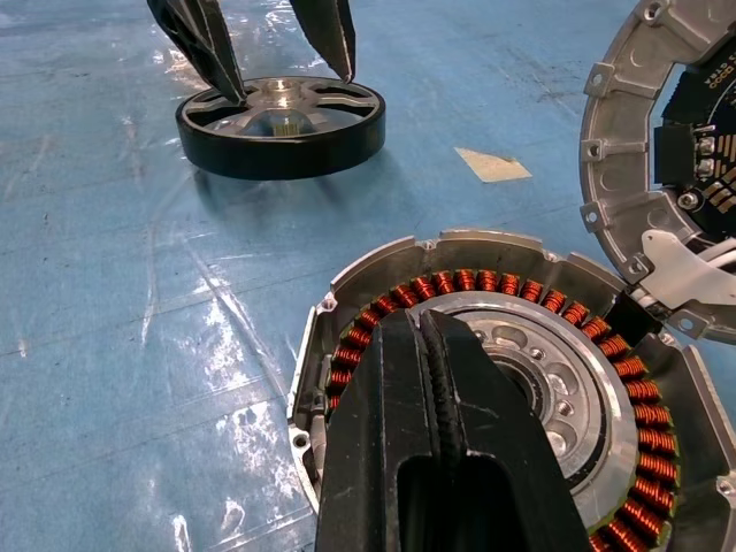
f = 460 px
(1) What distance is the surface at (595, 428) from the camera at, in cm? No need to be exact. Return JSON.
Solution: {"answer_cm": 10}
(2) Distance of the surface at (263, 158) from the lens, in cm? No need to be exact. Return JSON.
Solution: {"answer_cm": 18}
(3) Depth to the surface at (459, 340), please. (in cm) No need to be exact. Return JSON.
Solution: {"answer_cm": 8}
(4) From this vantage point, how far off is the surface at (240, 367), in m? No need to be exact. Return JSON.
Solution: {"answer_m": 0.14}
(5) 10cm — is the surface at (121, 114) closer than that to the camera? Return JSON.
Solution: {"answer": false}
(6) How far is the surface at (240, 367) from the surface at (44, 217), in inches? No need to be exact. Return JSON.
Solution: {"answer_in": 4}
